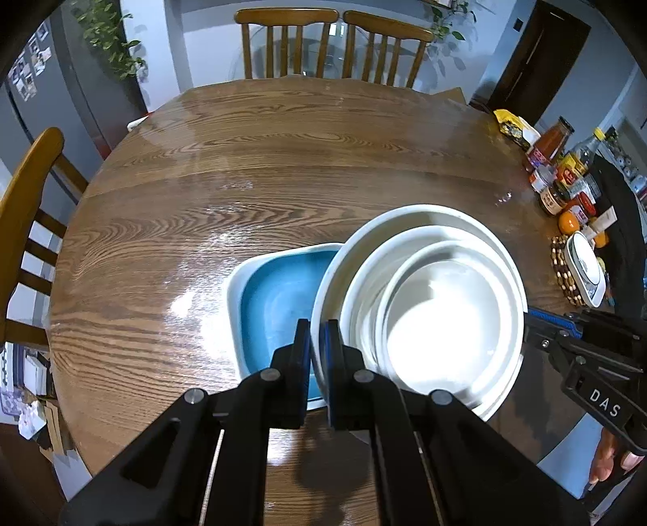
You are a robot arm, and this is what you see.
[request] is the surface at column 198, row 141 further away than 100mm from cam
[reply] yes
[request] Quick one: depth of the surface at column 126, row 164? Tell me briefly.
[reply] I'd say 295mm.
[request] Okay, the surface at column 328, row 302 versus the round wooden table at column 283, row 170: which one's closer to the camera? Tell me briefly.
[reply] It's the surface at column 328, row 302.
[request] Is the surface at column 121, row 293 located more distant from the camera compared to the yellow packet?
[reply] no
